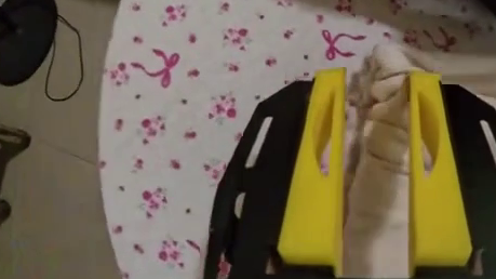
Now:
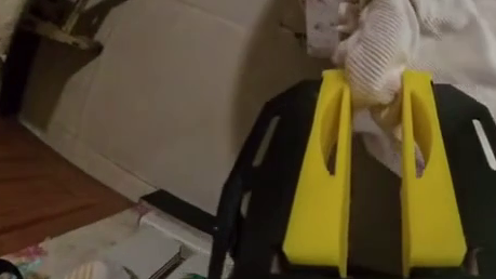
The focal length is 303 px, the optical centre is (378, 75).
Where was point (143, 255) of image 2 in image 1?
out of view
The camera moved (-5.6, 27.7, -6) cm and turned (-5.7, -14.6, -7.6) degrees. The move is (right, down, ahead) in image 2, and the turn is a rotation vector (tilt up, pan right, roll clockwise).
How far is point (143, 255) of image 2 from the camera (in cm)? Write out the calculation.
Same point in image 1: out of view, so can't triangulate
Depth ≈ 35.0 cm
